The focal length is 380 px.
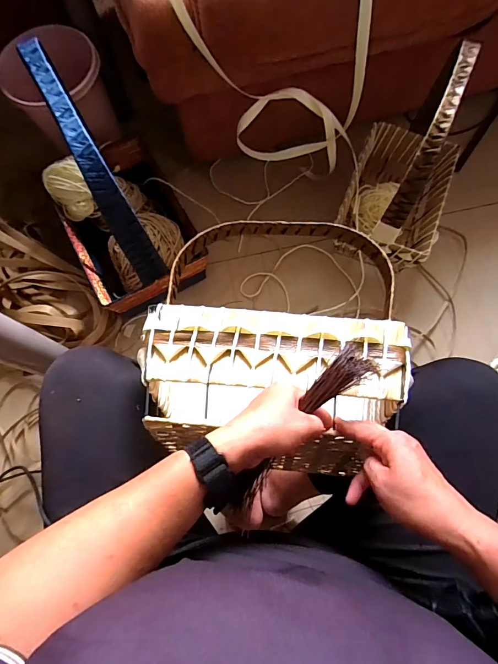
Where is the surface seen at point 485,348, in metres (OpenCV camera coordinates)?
(0.631, 0.043, 1.006)

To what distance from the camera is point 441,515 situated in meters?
0.308

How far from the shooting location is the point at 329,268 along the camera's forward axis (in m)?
1.048

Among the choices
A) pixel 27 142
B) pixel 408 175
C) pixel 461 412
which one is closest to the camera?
pixel 461 412

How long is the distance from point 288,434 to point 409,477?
0.357 ft

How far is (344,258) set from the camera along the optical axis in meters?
1.055

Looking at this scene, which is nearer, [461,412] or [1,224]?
[461,412]

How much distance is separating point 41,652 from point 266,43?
0.874 m

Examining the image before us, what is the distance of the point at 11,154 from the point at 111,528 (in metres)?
1.241

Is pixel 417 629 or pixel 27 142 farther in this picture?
pixel 27 142

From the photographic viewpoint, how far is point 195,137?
43.01 inches

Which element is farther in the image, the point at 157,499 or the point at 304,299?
the point at 304,299

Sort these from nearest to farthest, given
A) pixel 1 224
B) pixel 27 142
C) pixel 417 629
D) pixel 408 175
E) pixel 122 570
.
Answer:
pixel 417 629 → pixel 122 570 → pixel 408 175 → pixel 1 224 → pixel 27 142

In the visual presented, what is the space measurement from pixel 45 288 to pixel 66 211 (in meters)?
0.222

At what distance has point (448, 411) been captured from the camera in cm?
49.7

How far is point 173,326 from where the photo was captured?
47.4cm

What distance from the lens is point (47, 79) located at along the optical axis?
625 mm

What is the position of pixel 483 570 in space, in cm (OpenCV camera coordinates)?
(18.3, 18.6, 29.3)

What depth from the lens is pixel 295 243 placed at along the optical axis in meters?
1.065

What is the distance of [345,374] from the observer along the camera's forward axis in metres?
0.385

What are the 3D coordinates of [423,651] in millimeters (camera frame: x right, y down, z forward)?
(102, 187, 220)

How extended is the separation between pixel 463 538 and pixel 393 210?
2.090 ft

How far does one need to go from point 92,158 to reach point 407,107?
0.971 metres
